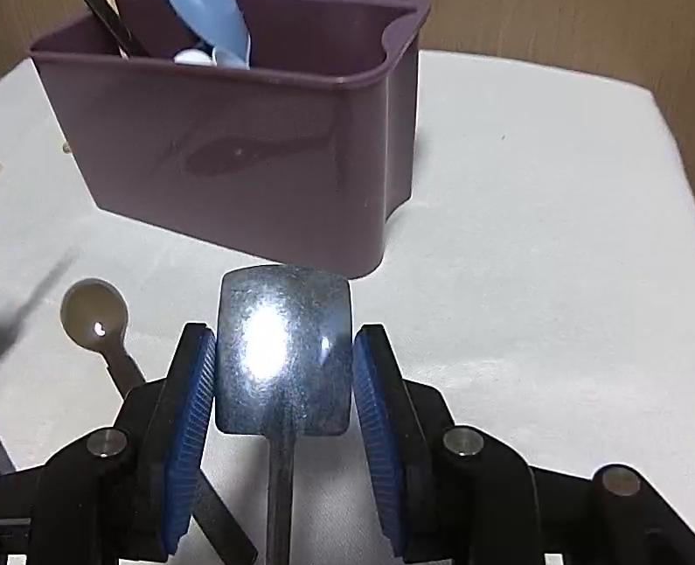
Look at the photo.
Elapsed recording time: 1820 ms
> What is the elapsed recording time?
1820 ms
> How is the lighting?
The scene is lit well enough to see, with bright glare on shiny surfaces.
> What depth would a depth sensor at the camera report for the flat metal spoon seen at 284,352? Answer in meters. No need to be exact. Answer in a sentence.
The camera sees the flat metal spoon seen at 284,352 at a depth of 0.12 metres.
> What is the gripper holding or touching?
The flat, shiny metal head of a utensil is between its jaws.
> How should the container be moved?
Keep it upright so nothing spills out.
